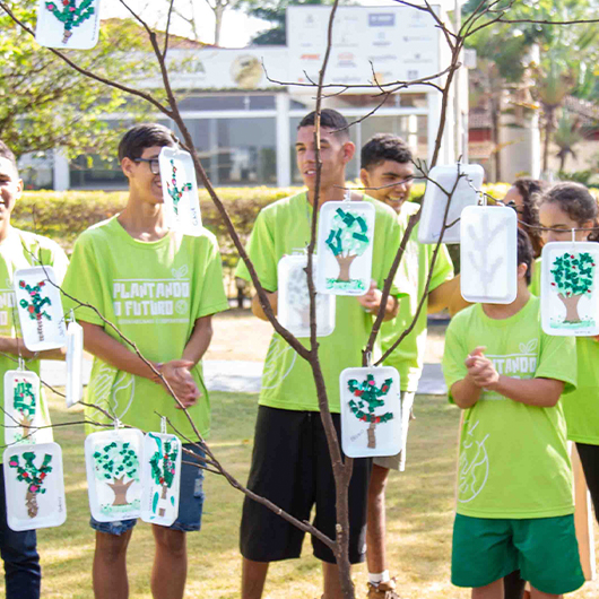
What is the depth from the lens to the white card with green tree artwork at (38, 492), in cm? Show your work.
Edges: (34, 443), (34, 529)
Real size across the view ≈ 23.5 cm
Size in pixels = 529 − 443 = 86 px
Focal length ≈ 1140 px
Distance from the camera = focal length × real size ÷ size in pixels = 1140 × 23.5 ÷ 86 = 311.5 cm
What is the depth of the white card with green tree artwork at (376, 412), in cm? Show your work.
Edges: (372, 366), (372, 458)
Real size across the view ≈ 22.0 cm
Size in pixels = 458 − 366 = 92 px
Distance from the camera = focal length × real size ÷ size in pixels = 1140 × 22.0 ÷ 92 = 272.6 cm
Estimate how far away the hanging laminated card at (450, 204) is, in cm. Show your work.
Edges: (458, 164), (445, 244)
Real size across the view ≈ 20.1 cm
Size in pixels = √((458 − 445)² + (244 − 164)²) = 81 px
Distance from the camera = focal length × real size ÷ size in pixels = 1140 × 20.1 ÷ 81 = 282.9 cm
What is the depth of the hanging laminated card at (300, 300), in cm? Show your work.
Edges: (306, 255), (306, 337)
Real size across the view ≈ 21.0 cm
Size in pixels = 337 − 255 = 82 px
Distance from the camera = focal length × real size ÷ size in pixels = 1140 × 21.0 ÷ 82 = 292.0 cm
